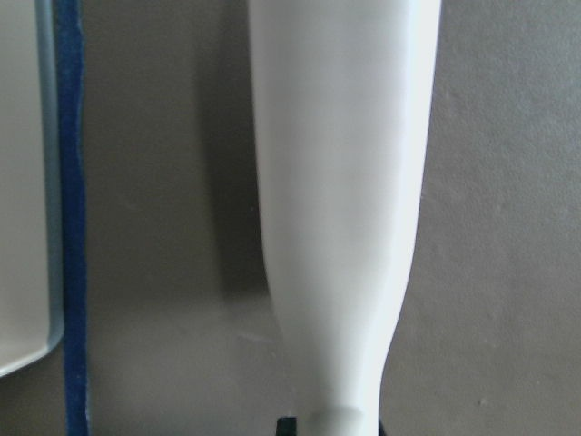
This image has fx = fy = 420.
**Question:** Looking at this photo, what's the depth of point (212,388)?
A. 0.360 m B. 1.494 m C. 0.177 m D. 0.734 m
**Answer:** C

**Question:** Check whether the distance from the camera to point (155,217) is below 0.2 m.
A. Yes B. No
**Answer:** A

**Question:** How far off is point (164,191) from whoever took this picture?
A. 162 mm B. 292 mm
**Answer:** A

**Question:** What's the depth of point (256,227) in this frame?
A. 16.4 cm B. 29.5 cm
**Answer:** A

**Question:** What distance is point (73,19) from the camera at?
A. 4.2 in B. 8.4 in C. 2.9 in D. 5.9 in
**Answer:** D

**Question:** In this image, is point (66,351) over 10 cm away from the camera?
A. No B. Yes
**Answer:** B

